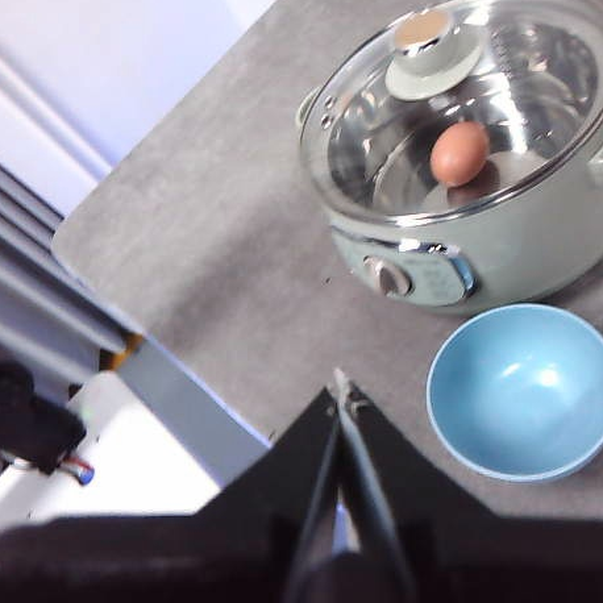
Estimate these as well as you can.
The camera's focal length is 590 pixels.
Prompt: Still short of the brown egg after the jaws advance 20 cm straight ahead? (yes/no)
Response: Yes

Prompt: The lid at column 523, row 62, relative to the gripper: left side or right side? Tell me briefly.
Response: Looks like right.

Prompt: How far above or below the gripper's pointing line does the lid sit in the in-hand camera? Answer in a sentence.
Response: Offset is 6.6 cm up.

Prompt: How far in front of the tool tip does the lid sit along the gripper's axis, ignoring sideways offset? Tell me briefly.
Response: 40.0 cm or so.

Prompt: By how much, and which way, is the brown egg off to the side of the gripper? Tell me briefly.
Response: Maybe 9.5 cm right.

